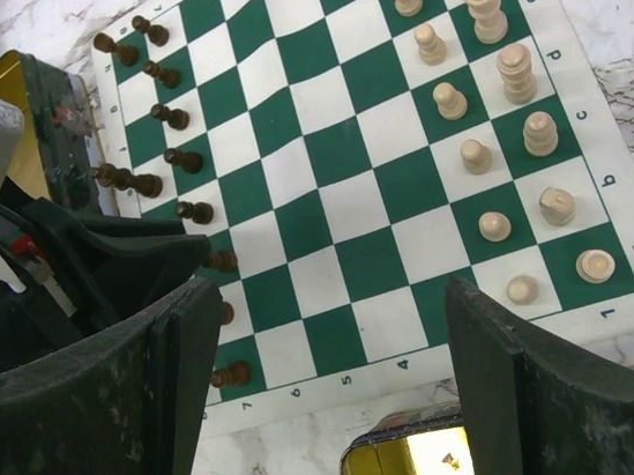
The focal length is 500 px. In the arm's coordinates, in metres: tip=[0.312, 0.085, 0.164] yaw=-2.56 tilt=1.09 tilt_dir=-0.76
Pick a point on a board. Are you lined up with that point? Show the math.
Board: at (343, 193)
Spot straight below the gripper: (444, 299)
Gap right in the image ≈ -0.061 m
Gap up in the image ≈ 0.066 m
Image right, in the arm's axes = (cos(yaw), sin(yaw)) = (cos(-2.56), sin(-2.56)) = (-0.836, -0.549)
Image up, in the arm's axes = (-sin(yaw), cos(yaw)) = (0.549, -0.836)
Move = gap right × image right + gap up × image up = -0.061 × (-0.836, -0.549) + 0.066 × (0.549, -0.836) = (0.087, -0.022) m
Target = tip + move = (0.312, 0.085) + (0.087, -0.022) = (0.399, 0.063) m
Length of the move = √(0.087² + (-0.022)²) = 0.090 m
Lined up (within 0.02 m)? 0.090 ≥ 0.02, so no
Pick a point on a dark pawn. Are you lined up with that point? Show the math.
Dark pawn: at (153, 30)
Spot straight below the gripper: (444, 299)
Gap right in the image ≈ -0.210 m
Gap up in the image ≈ 0.204 m
Image right, in the arm's axes = (cos(yaw), sin(yaw)) = (cos(-2.56), sin(-2.56)) = (-0.836, -0.549)
Image up, in the arm's axes = (-sin(yaw), cos(yaw)) = (0.549, -0.836)
Move = gap right × image right + gap up × image up = -0.210 × (-0.836, -0.549) + 0.204 × (0.549, -0.836) = (0.288, -0.055) m
Target = tip + move = (0.312, 0.085) + (0.288, -0.055) = (0.600, 0.030) m
Length of the move = √(0.288² + (-0.055)²) = 0.293 m
Lined up (within 0.02 m)? 0.293 ≥ 0.02, so no
